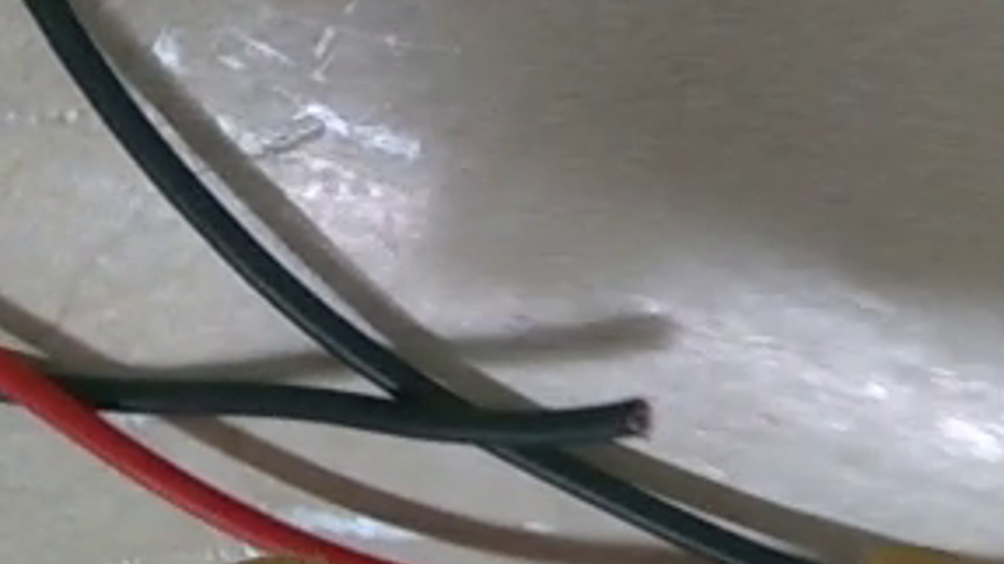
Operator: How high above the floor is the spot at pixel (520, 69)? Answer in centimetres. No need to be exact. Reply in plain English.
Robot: The spot at pixel (520, 69) is 0 centimetres above the floor.
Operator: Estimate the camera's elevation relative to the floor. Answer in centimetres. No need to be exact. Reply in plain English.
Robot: The camera is 11 centimetres above the floor.
